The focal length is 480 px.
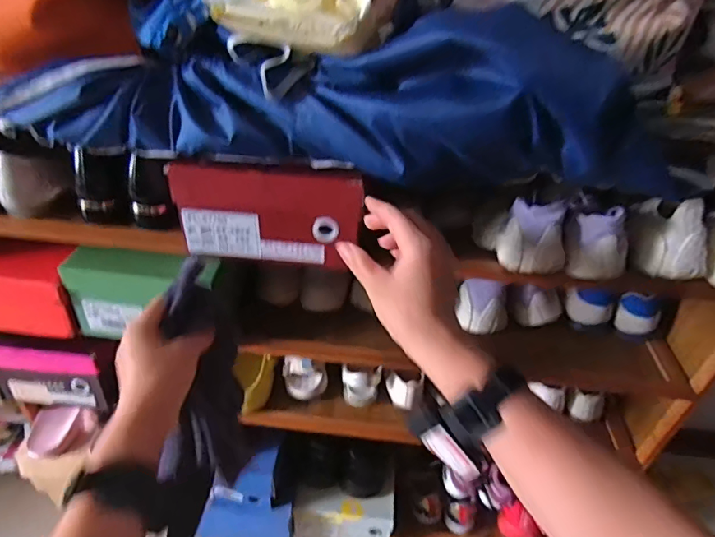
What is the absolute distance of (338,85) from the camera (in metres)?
0.41

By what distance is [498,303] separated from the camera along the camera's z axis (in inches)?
26.97

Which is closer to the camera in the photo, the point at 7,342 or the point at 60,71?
the point at 60,71

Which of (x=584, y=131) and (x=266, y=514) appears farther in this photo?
(x=266, y=514)

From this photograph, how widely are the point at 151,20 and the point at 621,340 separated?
2.338 ft

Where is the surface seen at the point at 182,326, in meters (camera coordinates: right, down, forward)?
(-0.168, 0.056, 0.451)

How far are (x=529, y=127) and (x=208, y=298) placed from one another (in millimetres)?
333

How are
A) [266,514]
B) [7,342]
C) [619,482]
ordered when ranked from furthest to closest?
[266,514] > [7,342] > [619,482]

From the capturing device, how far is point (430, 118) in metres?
0.38

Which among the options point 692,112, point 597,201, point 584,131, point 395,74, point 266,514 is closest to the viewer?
point 584,131

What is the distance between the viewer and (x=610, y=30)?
0.42m

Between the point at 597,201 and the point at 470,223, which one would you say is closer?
the point at 597,201

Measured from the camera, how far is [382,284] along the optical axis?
1.324ft

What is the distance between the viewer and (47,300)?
0.61 metres

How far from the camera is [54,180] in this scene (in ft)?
1.89

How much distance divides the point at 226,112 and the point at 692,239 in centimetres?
49.0

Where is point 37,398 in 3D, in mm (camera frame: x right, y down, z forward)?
(-496, 201, 711)

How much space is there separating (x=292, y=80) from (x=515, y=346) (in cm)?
55.8

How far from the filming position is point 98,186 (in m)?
0.54

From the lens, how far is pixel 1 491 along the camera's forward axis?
43.27 inches

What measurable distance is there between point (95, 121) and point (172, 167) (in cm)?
7.9

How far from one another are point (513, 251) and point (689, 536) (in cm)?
30.5

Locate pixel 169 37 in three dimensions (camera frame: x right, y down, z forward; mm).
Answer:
(-174, -212, 445)
